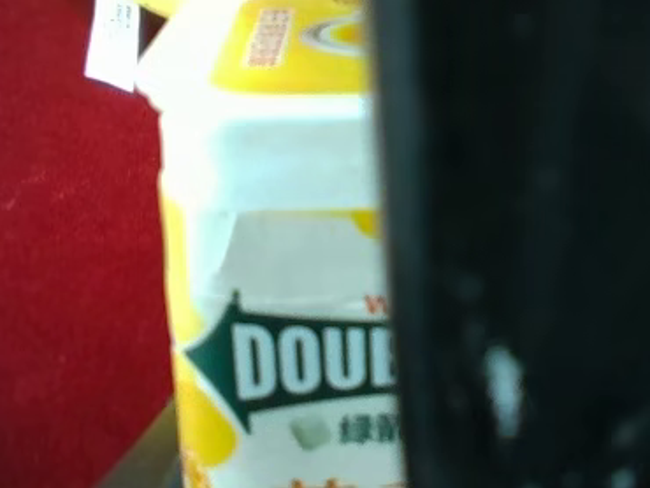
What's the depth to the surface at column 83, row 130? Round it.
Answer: It's about 17 inches away.
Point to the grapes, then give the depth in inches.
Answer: I can't spot any grapes.
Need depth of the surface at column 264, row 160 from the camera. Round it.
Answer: 3 inches or so.
